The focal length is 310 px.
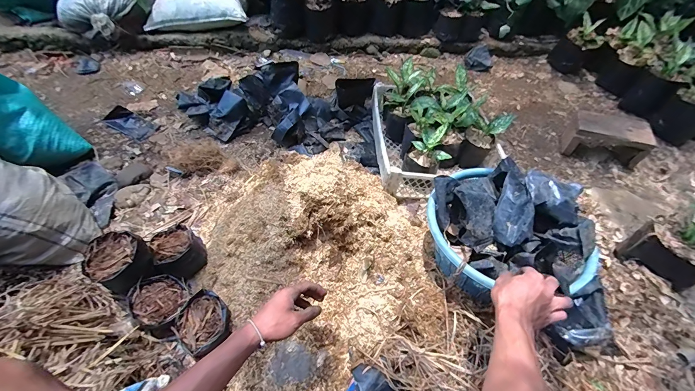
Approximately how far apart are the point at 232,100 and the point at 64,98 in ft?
2.870

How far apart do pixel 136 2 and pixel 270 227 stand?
145.1cm

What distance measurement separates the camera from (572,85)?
59.01 inches

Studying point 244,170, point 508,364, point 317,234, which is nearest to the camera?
point 508,364

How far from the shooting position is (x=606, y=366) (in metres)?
0.632

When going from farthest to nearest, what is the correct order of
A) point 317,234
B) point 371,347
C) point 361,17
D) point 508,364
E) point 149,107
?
point 361,17
point 149,107
point 317,234
point 371,347
point 508,364

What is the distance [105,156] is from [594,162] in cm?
178.2

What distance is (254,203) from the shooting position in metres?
0.803

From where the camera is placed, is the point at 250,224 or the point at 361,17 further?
the point at 361,17

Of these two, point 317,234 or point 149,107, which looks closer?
point 317,234

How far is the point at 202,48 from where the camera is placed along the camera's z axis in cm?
152.1

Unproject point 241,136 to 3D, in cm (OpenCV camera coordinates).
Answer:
(-39.5, -22.0, 114.8)

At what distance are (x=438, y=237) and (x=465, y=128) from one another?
1.744 feet

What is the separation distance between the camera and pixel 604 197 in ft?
3.479

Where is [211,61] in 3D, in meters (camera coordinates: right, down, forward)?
(-0.643, -0.632, 1.453)

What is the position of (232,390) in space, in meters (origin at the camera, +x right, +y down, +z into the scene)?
(-0.250, 0.423, 0.667)

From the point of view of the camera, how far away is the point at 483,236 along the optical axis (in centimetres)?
67.7

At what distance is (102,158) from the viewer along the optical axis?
104.1 cm

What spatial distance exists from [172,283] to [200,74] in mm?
1070

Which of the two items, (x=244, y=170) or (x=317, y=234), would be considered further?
(x=244, y=170)

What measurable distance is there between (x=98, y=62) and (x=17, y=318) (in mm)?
1434

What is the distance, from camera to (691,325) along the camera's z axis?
2.287 ft

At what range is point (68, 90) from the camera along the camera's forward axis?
4.493ft
